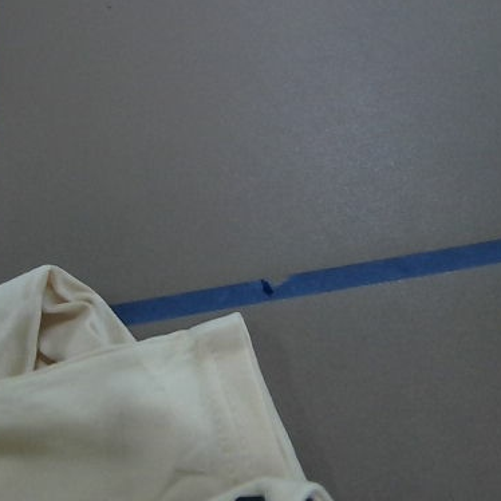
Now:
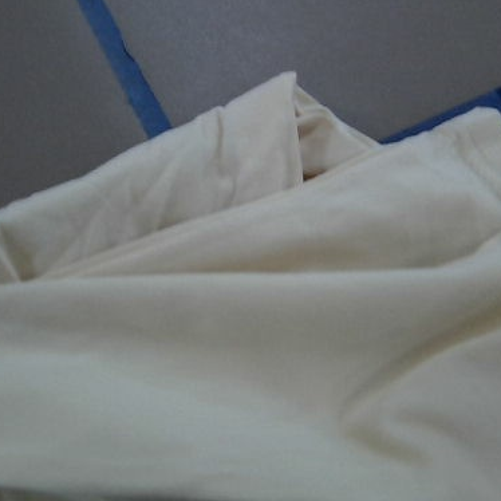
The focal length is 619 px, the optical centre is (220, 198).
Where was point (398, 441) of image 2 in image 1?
out of view
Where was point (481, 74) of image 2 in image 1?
[257, 261]
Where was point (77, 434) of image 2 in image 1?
out of view
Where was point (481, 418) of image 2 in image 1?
out of view
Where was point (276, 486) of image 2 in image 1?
out of view
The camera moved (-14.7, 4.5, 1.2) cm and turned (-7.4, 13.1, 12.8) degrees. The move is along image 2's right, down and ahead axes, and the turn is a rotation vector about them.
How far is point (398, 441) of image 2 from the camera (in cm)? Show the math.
Match in image 1: out of view, so can't triangulate
Depth: about 18.3 cm
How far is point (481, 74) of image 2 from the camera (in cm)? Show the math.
Match in image 1: (257, 261)
Lens distortion: small
With the camera's turn undone = (257, 261) rotated by (7.4, -13.1, -12.8) degrees = (120, 187)
Parallax in x = 120 - 481 = -361 px
Pixels from centre = 120 - 220 = -100 px
Depth = (focal length * move right - pixels from centre * move ahead) / parallax = (619 * (-14.7) - (-100) * 1.2) / (-361) = (-9099.3 - (-120)) / (-361) = -8979.3 / (-361) = 24.9 cm
